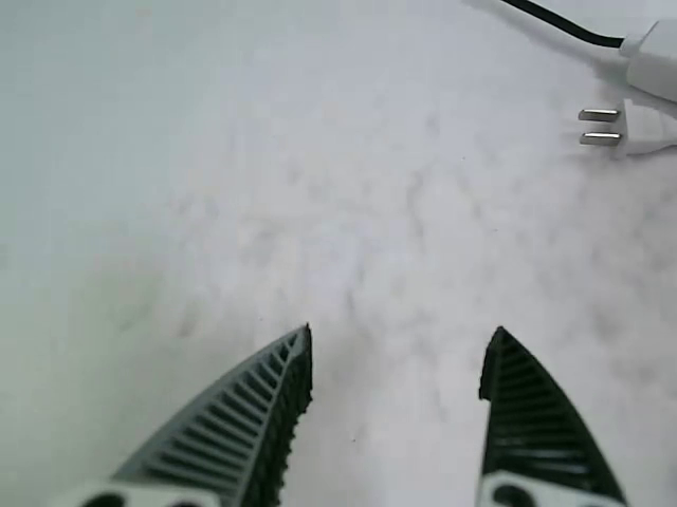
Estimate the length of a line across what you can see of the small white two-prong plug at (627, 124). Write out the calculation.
True span ≈ 2.4 cm
Edge pixels: (626, 99), (629, 154)
Span in pixels = sqrt((629 - 626)^2 + (154 - 99)^2) = 55 px
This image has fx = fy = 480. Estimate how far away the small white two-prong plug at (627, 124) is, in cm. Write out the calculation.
Depth = focal length * true span / span in pixels = 480 * 2.4 / 55 = 20.9 cm
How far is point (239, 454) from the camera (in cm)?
8.6
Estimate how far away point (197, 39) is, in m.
0.297
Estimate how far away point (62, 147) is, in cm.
27.3
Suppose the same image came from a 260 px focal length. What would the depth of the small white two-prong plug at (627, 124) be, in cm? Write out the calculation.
Depth = focal length * true span / span in pixels = 260 * 2.4 / 55 = 11.3 cm
